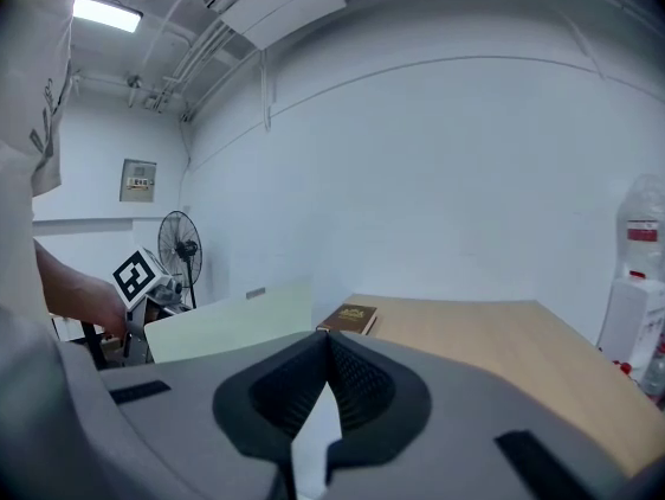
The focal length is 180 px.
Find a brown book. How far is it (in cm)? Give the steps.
Location: (355, 319)
Endpoints: (328, 316), (374, 320)
Apparent size = sqrt((374 - 328)^2 + (320 - 316)^2) = 46 px
Real size ≈ 17.1 cm
Depth = focal length * real size / apparent size = 180 * 17.1 / 46 = 66.9 cm
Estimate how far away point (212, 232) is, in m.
1.764
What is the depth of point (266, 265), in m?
1.370
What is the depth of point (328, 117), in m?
1.043
